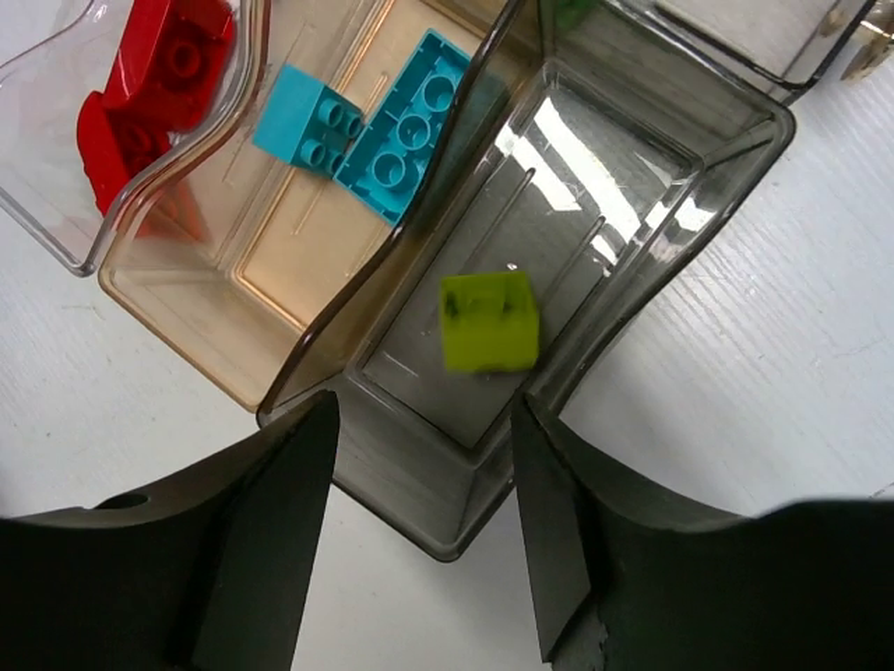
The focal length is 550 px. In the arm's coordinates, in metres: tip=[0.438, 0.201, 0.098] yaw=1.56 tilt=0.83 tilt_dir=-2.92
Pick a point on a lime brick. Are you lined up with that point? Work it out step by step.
Lime brick: pixel (489, 322)
Where the gripper would land if it went straight down: (467, 376)
Error right in the picture ≈ 0.009 m
Error up in the picture ≈ 0.020 m
Picture right, in the arm's axes = (cos(yaw), sin(yaw)) = (cos(1.56), sin(1.56)) = (0.011, 1.000)
Picture up, in the arm's axes = (-sin(yaw), cos(yaw)) = (-1.000, 0.011)
Move = error right × picture right + error up × picture up = 0.009 × (0.011, 1.000) + 0.020 × (-1.000, 0.011) = (-0.020, 0.009) m
New position = tip + move = (0.438, 0.201) + (-0.020, 0.009) = (0.418, 0.210) m
Length of the move = √((-0.020)² + 0.009²) = 0.022 m
Lined up (within 0.02 m)? 0.022 ≥ 0.02, so no
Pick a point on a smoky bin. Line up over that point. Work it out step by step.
Smoky bin: pixel (727, 182)
Where the gripper would land if it went straight down: (467, 376)
Error right in the picture ≈ 0.079 m
Error up in the picture ≈ 0.062 m
Picture right, in the arm's axes = (cos(yaw), sin(yaw)) = (cos(1.56), sin(1.56)) = (0.011, 1.000)
Picture up, in the arm's axes = (-sin(yaw), cos(yaw)) = (-1.000, 0.011)
Move = error right × picture right + error up × picture up = 0.079 × (0.011, 1.000) + 0.062 × (-1.000, 0.011) = (-0.061, 0.080) m
New position = tip + move = (0.438, 0.201) + (-0.061, 0.080) = (0.377, 0.281) m
Length of the move = √((-0.061)² + 0.080²) = 0.101 m
Already lined up (within 0.02 m)? 0.101 ≥ 0.02, so no
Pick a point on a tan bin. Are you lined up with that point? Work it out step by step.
Tan bin: pixel (266, 294)
Where the gripper would land if it went straight down: (467, 376)
Error right in the picture ≈ -0.099 m
Error up in the picture ≈ 0.030 m
Picture right, in the arm's axes = (cos(yaw), sin(yaw)) = (cos(1.56), sin(1.56)) = (0.011, 1.000)
Picture up, in the arm's axes = (-sin(yaw), cos(yaw)) = (-1.000, 0.011)
Move = error right × picture right + error up × picture up = -0.099 × (0.011, 1.000) + 0.030 × (-1.000, 0.011) = (-0.031, -0.099) m
New position = tip + move = (0.438, 0.201) + (-0.031, -0.099) = (0.407, 0.102) m
Length of the move = √((-0.031)² + (-0.099)²) = 0.104 m
Lined up (within 0.02 m)? 0.104 ≥ 0.02, so no
